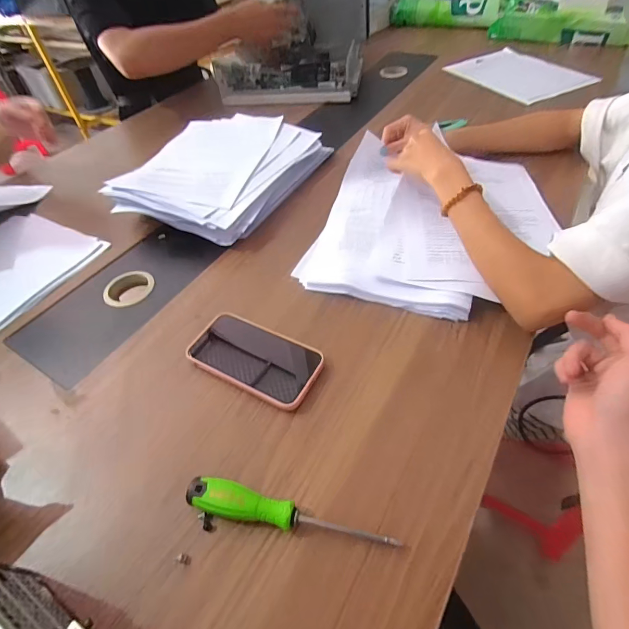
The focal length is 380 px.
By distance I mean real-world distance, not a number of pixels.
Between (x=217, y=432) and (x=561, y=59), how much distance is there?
1394 millimetres

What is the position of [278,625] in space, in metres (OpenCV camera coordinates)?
(-0.027, 0.235, 0.288)

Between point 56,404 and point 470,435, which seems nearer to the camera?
point 470,435

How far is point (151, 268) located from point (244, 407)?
0.298 m

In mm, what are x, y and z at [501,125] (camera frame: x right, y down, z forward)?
(350, -355, 717)

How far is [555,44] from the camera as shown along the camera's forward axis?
44.00 inches

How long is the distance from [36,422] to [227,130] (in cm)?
62.0

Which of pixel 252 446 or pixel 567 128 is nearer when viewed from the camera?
pixel 252 446

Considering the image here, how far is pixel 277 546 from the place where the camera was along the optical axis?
322mm

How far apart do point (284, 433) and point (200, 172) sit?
489 millimetres

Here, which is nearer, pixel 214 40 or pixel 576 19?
pixel 214 40

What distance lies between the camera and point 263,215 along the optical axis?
613 millimetres

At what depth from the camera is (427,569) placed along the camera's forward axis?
0.302 m

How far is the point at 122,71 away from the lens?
2.870 feet

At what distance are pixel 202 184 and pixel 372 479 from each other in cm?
52.4

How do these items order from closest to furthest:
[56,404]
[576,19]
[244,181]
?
[56,404]
[244,181]
[576,19]

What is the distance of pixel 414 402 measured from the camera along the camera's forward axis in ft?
1.290

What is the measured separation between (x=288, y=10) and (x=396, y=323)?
38.61 inches

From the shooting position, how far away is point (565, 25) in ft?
3.501

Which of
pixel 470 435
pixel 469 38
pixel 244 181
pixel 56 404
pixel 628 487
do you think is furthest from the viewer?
pixel 469 38

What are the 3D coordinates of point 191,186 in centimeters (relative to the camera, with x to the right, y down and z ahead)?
(-20.3, -21.2, 63.1)

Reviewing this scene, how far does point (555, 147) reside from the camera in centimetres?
67.9

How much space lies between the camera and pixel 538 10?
110.2 cm
